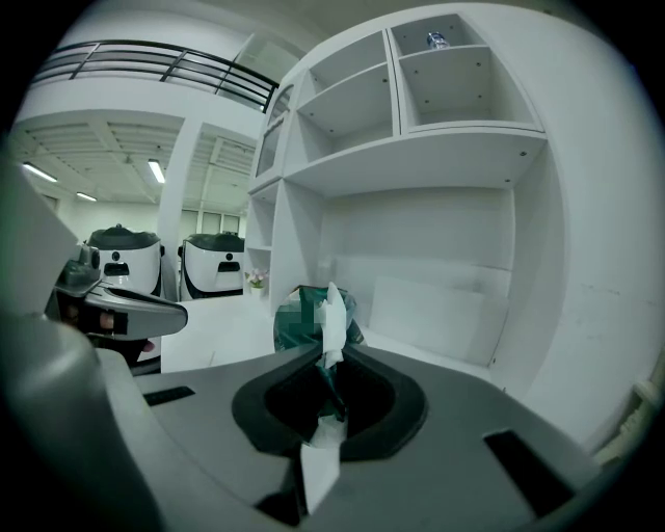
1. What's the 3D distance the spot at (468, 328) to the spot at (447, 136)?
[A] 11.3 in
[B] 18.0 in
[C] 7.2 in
B
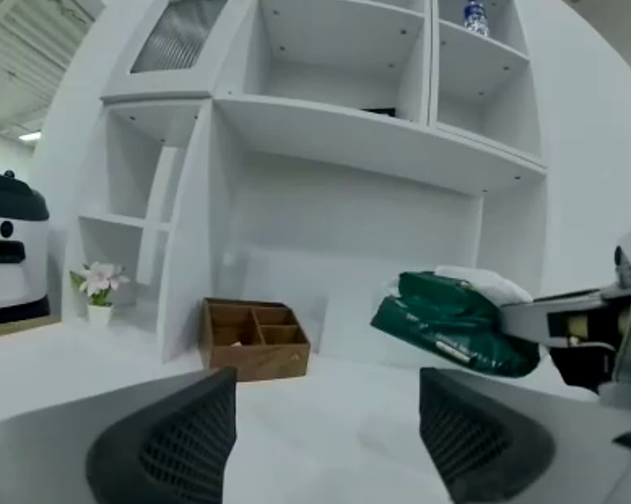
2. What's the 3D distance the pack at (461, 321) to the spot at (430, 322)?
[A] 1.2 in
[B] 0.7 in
A
